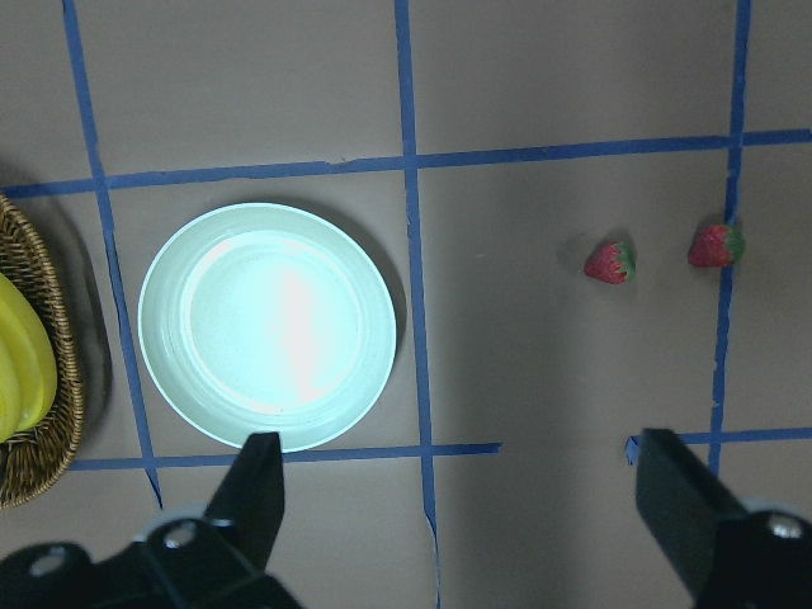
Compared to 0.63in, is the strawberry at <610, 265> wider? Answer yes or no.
yes
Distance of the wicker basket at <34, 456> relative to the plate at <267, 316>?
I'd say 9.0in.
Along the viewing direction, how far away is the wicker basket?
The depth is 19.2in.
